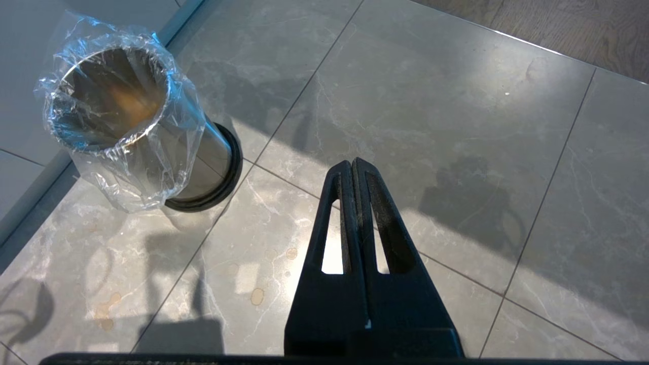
(1) Please determine how far apart pixel (x=556, y=306) and pixel (x=452, y=248) are. (in centimetres) Just the number.
Solution: 21.6
(2) How far are pixel (x=542, y=163) and pixel (x=258, y=44) from each other, in centimetres? Just the number.
Solution: 74.8
(3) At what distance from the camera does pixel (x=110, y=297) appear, in centimetres? Just the number.
Solution: 70.1
